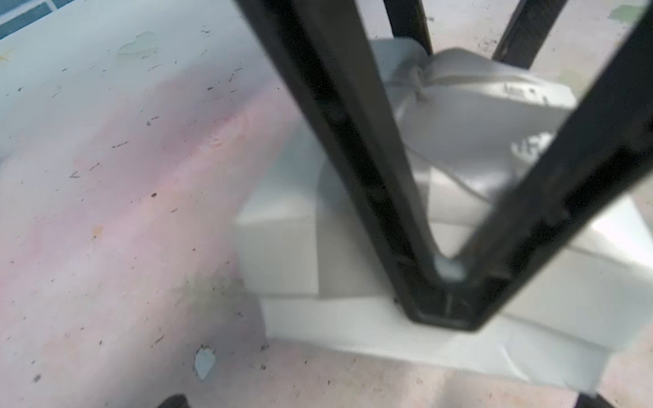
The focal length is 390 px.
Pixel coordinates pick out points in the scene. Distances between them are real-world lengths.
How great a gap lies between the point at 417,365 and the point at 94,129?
0.256 meters

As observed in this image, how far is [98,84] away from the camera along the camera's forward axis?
32.0cm

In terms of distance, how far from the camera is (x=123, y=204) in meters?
0.234

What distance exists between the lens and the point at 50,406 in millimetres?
174

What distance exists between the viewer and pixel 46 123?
11.74 inches

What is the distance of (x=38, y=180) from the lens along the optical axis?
0.261 m

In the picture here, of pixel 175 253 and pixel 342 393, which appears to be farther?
pixel 175 253

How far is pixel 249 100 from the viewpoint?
271 mm

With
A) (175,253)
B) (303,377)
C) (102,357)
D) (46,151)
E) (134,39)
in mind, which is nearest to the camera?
(303,377)

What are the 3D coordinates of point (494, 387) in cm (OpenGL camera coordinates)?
(6.2, -6.2, -13.7)

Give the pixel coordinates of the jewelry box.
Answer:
(282,250)

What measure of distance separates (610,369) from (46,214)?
0.936 feet

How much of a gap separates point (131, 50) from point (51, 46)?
85 millimetres

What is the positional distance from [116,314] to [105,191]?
0.080 metres

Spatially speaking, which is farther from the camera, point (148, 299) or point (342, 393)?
point (148, 299)

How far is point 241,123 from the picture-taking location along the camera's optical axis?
257mm

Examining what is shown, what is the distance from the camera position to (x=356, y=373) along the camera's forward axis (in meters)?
0.152

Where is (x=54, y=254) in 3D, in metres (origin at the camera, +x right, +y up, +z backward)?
(-0.136, -0.023, -0.222)
